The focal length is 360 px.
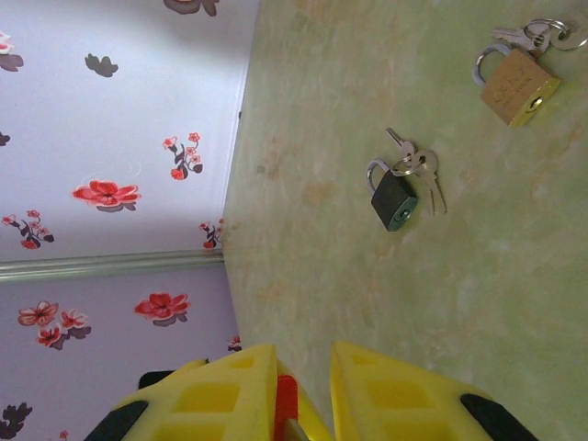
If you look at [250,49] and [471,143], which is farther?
[250,49]

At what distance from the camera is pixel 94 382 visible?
0.673 metres

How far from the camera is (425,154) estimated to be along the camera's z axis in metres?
0.216

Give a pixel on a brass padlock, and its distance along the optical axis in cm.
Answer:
(519, 84), 15.4 cm

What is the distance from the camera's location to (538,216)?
0.157 metres

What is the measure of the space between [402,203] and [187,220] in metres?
0.669

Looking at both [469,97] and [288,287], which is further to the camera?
[288,287]

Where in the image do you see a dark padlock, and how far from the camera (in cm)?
(394, 197), 23.1 cm

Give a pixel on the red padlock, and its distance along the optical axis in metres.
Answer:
(287,408), 0.079 metres

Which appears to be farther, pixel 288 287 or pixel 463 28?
pixel 288 287

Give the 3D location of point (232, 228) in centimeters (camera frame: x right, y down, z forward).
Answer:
(-13.1, 1.5, 73.8)

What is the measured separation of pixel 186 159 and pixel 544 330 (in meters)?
0.644

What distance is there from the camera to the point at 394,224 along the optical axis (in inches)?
9.41

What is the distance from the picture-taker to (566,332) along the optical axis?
5.82 inches

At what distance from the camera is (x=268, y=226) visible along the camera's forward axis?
0.514 meters

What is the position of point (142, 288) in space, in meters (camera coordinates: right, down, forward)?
(-0.355, 0.157, 0.823)

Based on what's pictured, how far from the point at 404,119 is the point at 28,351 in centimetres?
80.0

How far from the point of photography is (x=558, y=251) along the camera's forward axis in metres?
0.150

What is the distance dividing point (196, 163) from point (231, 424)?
0.686 m

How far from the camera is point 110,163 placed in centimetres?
65.0
